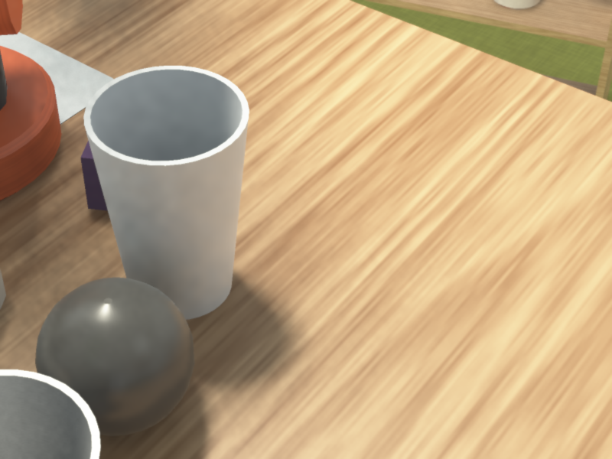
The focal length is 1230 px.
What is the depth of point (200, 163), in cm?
55.2
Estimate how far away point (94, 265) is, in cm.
66.1
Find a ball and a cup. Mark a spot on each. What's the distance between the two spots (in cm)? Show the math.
Ball: pixel (118, 352), depth ≈ 53.0 cm
Cup: pixel (177, 198), depth ≈ 56.4 cm
Gap across the image ≈ 7.0 cm
Depth gap = 56.4 − 53.0 = 3.4 cm
Distance = √(gap across the image² + depth gap²) = √(7.0² + 3.4²) = 7.8 cm
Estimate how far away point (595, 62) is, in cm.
212.2
